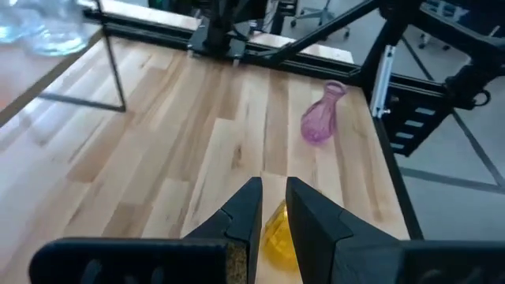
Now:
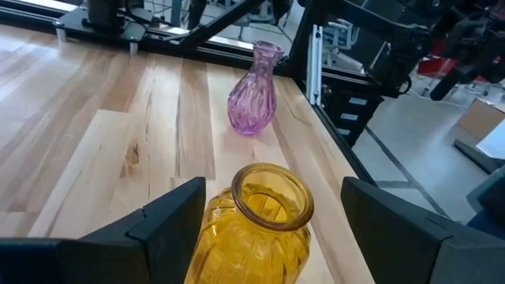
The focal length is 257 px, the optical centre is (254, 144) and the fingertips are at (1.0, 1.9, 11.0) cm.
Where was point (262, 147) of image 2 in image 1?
[322, 154]
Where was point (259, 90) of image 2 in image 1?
[325, 114]
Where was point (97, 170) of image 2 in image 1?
[219, 162]
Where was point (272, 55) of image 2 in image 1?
[337, 94]
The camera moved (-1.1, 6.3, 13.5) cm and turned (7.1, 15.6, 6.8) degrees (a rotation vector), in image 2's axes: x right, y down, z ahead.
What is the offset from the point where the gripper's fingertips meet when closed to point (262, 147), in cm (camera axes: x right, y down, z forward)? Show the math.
In image 1: (322, 154)
Lens distortion: small
With the camera's turn undone = (322, 154) rotated by (-7.1, -15.6, -6.8) degrees = (253, 182)
Parallax in y = 182 - 147 = 35 px
Pixels from centre = 182 - 144 = 38 px
Depth = (focal length · move down - pixels from centre · move ahead) / parallax = (257 · 6.3 - 38 · 13.5) / 35 = (1619.1 - 513) / 35 = 1106.1 / 35 = 31.6 cm
Right of the camera = (x - centre x) · depth / focal length = (262 - 254) · 31.6 / 257 = 1.0 cm
Down from the camera = (y - centre y) · depth / focal length = (147 - 144) · 31.6 / 257 = 0.4 cm
Offset = (right, down, depth) - fingertips = (1.0, 0.4, 31.6) - (1.0, 1.9, 11.0) = (0.0, -1.5, 20.6) cm
If I closed now, would that point be between the fingertips? no
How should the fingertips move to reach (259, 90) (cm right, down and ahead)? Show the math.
In image 1: (325, 114)
Lens distortion: small
With the camera's turn undone = (325, 114) rotated by (-7.1, -15.6, -6.8) degrees = (251, 143)
Parallax in y = 143 - 90 = 53 px
Pixels from centre = 143 - 144 = -1 px
Depth = (focal length · move down - pixels from centre · move ahead) / parallax = (257 · 6.3 - (-1) · 13.5) / 53 = (1619.1 - (-13.5)) / 53 = 1632.6 / 53 = 30.8 cm
Right of the camera = (x - centre x) · depth / focal length = (259 - 254) · 30.8 / 257 = 0.6 cm
Down from the camera = (y - centre y) · depth / focal length = (90 - 144) · 30.8 / 257 = -6.5 cm
Offset = (right, down, depth) - fingertips = (0.6, -6.5, 30.8) - (1.0, 1.9, 11.0) = (-0.4, -8.4, 19.8) cm
If I closed now, would that point be between the fingertips? no
